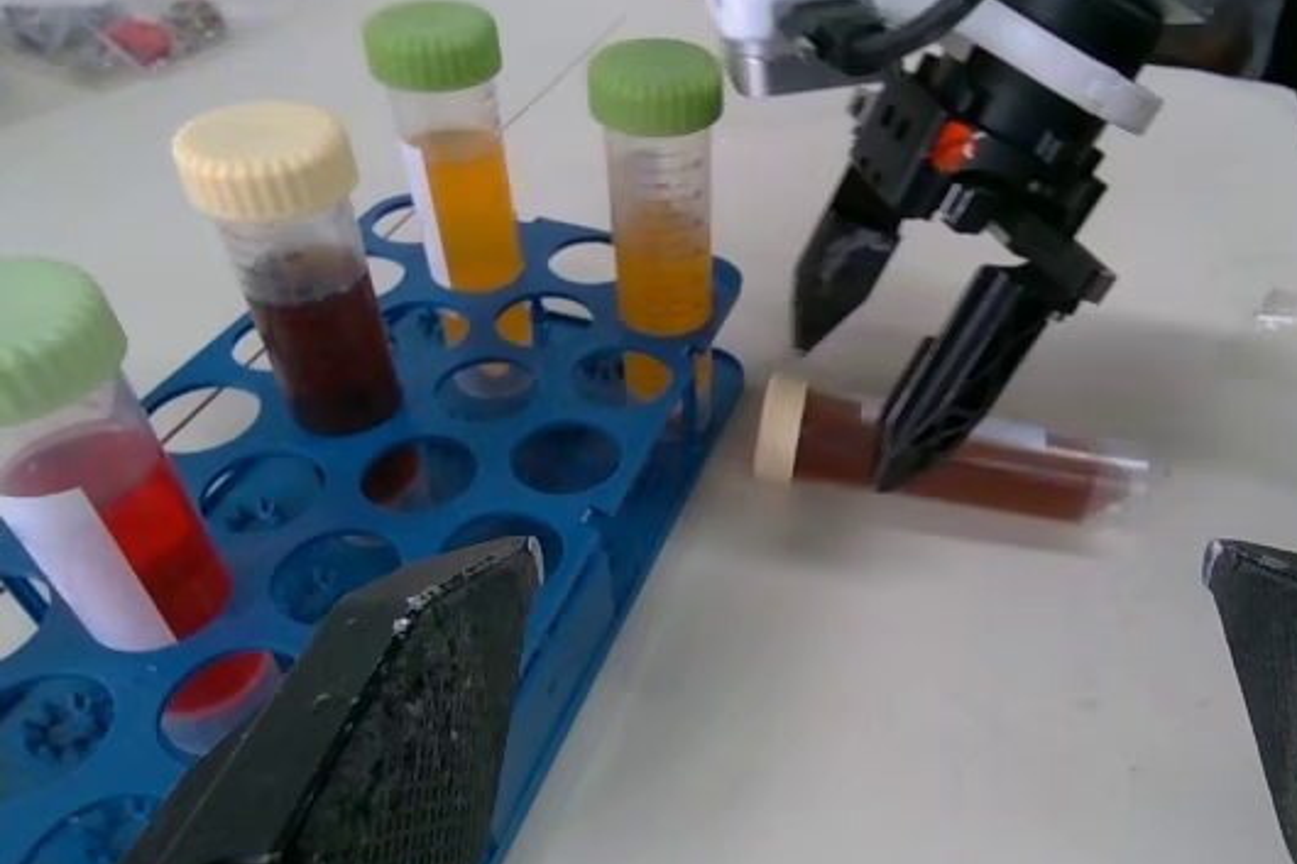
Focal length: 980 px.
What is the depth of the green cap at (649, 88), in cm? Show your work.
Physical size ≈ 3.1 cm
Edge pixels: (590, 88), (720, 88)
Size in the image = 720 - 590 = 130 px
Distance from the camera = focal length · physical size / size in the image = 980 · 3.1 / 130 = 23.4 cm
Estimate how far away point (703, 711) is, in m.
0.25
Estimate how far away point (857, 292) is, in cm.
31.4
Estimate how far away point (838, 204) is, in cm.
29.8
